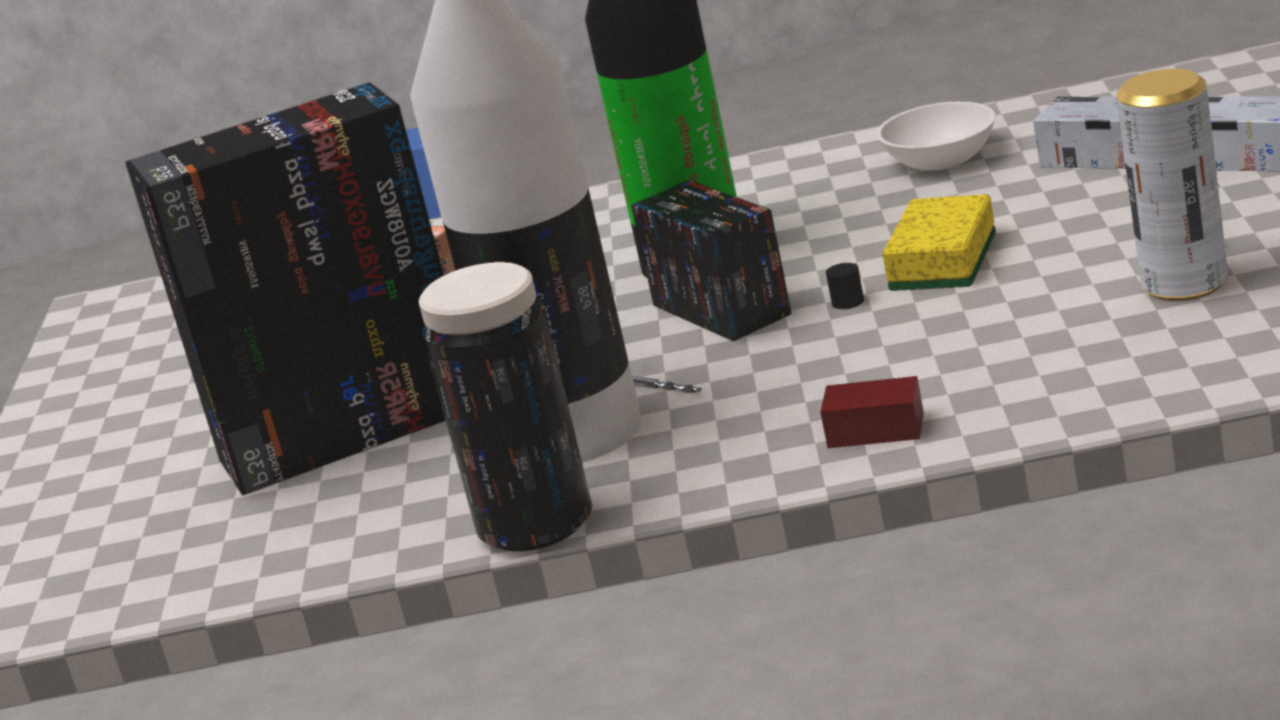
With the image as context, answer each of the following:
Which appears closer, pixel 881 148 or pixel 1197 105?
pixel 1197 105

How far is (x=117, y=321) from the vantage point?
5.975 ft

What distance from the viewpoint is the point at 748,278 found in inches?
61.23

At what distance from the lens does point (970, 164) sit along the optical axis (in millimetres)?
1752

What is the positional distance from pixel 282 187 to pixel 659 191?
0.294m

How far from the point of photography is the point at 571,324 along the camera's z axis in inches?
55.86

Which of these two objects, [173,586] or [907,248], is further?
[907,248]

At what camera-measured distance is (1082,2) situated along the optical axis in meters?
4.197

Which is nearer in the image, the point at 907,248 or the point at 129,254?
the point at 907,248

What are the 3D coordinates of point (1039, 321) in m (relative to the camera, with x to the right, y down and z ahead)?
(0.246, -0.024, 1.498)

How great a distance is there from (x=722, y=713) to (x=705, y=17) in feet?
6.607

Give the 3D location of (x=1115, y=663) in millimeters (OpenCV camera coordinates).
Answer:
(467, 298, 2384)

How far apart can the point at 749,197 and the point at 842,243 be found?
0.133 meters

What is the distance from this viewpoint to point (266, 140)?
1452 mm

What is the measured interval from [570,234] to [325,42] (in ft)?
9.087

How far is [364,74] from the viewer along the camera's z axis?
4.126m

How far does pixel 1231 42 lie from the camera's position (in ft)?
12.699
